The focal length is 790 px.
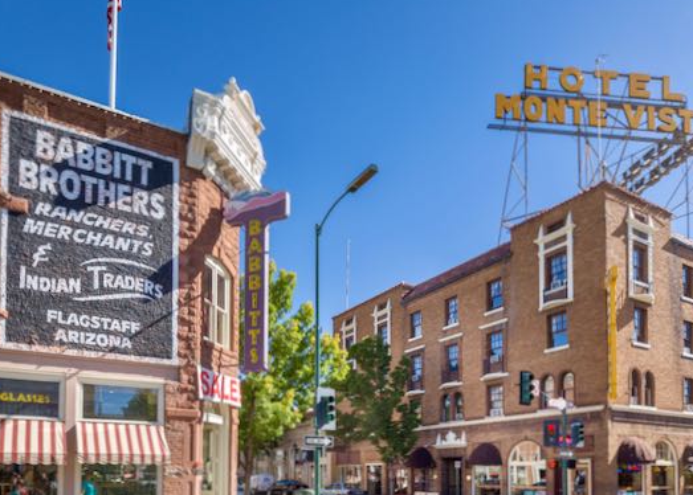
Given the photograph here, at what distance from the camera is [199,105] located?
19908mm

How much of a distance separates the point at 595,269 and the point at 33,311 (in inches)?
1028

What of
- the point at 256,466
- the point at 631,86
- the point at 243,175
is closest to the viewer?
the point at 243,175

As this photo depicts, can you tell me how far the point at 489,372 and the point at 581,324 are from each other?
750cm

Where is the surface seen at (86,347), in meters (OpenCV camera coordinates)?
(-5.62, 2.18, 17.34)

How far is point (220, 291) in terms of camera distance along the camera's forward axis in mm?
22057

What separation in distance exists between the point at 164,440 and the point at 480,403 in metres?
27.5

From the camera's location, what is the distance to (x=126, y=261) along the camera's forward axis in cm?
1822

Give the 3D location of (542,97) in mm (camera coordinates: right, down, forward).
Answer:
(10287, -7865, 41391)

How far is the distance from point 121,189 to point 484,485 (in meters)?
29.9

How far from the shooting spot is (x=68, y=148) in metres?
17.8

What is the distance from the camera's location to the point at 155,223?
18.9 m

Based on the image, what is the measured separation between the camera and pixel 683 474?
121 ft

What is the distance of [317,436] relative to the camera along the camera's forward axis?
23155mm

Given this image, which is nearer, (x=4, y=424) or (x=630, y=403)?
(x=4, y=424)

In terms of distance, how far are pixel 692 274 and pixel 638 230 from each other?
529 centimetres

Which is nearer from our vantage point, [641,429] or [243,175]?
[243,175]

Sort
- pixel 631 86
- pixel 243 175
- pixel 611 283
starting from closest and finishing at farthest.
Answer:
pixel 243 175, pixel 611 283, pixel 631 86

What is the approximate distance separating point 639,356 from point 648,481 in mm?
5640

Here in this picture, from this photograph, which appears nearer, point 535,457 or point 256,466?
point 535,457

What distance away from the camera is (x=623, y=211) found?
121ft

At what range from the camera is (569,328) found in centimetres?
3697

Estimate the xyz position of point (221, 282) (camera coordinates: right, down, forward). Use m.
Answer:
(-3.46, 0.99, 22.16)
